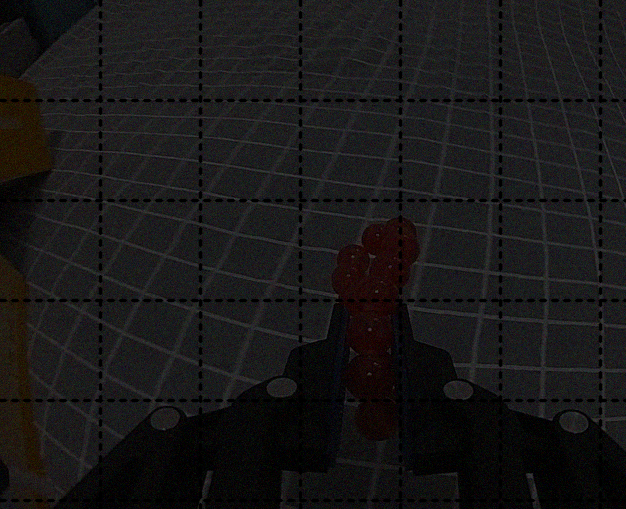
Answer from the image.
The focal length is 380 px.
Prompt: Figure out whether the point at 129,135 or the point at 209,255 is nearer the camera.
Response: The point at 209,255

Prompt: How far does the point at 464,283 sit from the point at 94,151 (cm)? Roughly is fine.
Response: 44cm

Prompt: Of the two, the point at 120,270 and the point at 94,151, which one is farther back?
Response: The point at 94,151

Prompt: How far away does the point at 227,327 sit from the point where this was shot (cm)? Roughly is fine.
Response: 26cm

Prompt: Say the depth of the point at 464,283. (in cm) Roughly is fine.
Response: 25cm

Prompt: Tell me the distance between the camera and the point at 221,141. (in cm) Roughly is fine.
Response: 38cm

